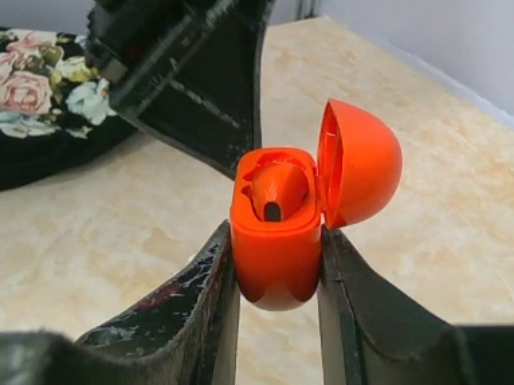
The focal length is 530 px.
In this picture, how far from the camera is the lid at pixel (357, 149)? 4.5 in
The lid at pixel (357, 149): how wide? 0.8 in
